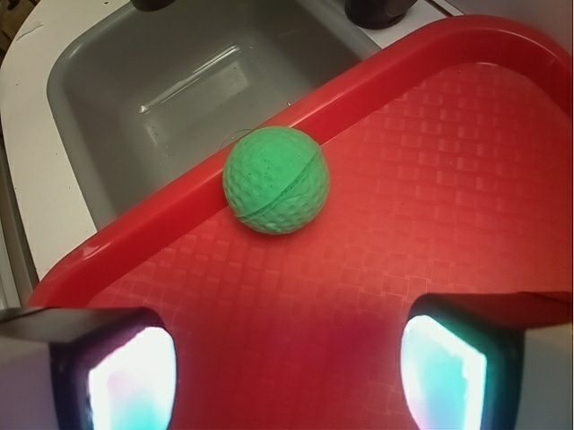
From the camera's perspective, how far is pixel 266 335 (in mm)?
121

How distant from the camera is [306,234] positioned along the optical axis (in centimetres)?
13.1

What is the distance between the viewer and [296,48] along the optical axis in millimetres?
204

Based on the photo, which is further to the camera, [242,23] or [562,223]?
[242,23]

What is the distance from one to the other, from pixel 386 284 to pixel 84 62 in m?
0.241

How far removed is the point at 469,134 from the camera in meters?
0.134

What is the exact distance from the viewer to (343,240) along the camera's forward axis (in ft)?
0.420

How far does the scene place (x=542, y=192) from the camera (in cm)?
12.1

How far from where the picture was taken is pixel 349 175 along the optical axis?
137mm

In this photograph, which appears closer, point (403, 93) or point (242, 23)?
point (403, 93)

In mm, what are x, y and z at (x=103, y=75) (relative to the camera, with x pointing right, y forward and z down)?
(-124, 208, -106)

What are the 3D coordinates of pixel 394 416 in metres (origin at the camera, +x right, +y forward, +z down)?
(0.046, 0.106, 0.074)

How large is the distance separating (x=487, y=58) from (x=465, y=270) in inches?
4.39

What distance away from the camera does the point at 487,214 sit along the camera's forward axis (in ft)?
0.402

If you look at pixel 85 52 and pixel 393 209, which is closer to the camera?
pixel 393 209

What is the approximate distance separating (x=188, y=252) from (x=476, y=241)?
0.125 metres

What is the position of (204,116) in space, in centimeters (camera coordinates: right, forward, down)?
(-5.0, 21.6, -7.6)

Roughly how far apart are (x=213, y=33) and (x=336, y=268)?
0.204 m

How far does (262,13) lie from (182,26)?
2.39 inches

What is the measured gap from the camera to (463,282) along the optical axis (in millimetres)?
116

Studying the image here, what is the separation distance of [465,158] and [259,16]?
0.597 feet
